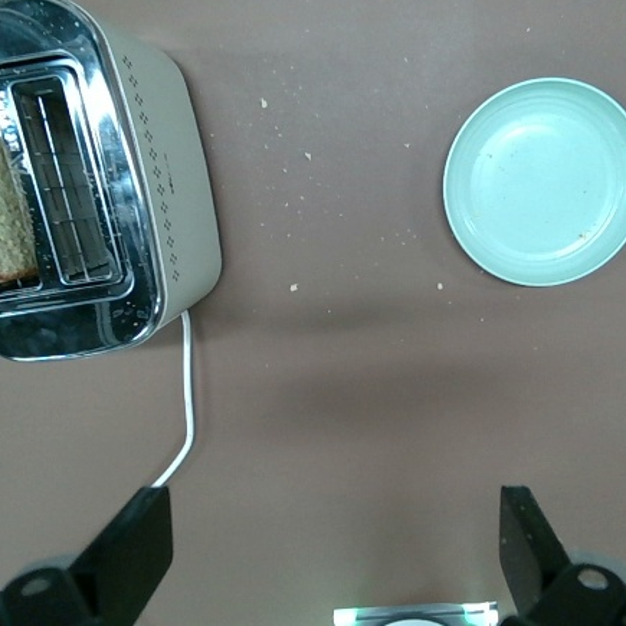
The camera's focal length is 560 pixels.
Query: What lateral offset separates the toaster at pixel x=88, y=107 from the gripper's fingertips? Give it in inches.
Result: Left: 7.1 inches
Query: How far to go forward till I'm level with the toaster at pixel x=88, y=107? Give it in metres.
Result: 0.220 metres
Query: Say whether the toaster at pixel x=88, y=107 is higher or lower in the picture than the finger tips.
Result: Higher
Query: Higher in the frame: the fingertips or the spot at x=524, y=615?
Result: The fingertips
